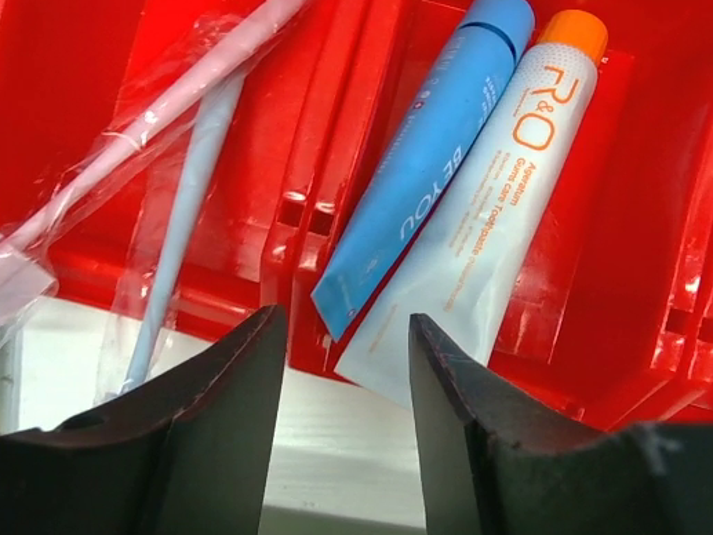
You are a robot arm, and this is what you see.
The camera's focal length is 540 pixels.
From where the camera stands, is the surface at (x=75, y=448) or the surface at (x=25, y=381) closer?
surface at (x=75, y=448)
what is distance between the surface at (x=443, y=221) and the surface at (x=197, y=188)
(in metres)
0.094
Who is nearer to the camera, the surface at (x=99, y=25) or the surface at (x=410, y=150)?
surface at (x=410, y=150)
